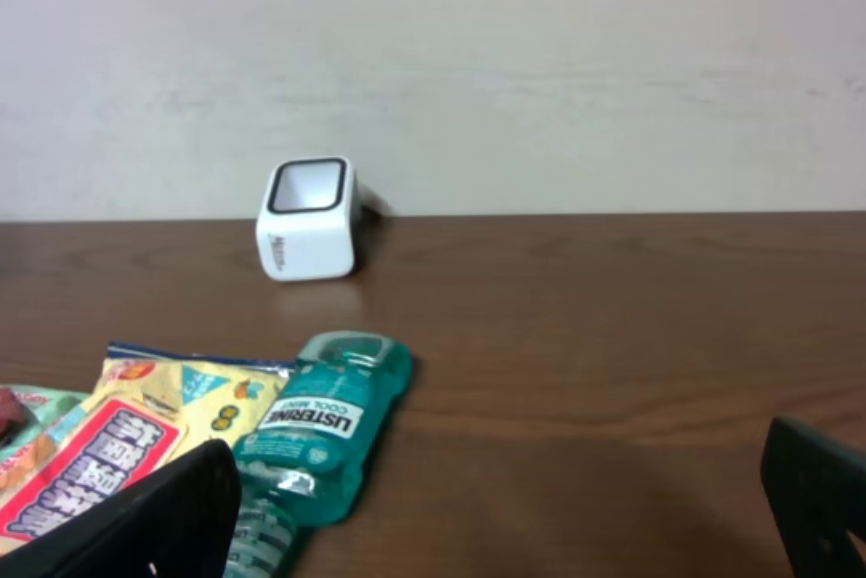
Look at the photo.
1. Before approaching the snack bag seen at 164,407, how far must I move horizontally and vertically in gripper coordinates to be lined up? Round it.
Left by 0.19 m and down by 0.12 m.
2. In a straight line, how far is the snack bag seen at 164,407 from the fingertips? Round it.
~0.28 m.
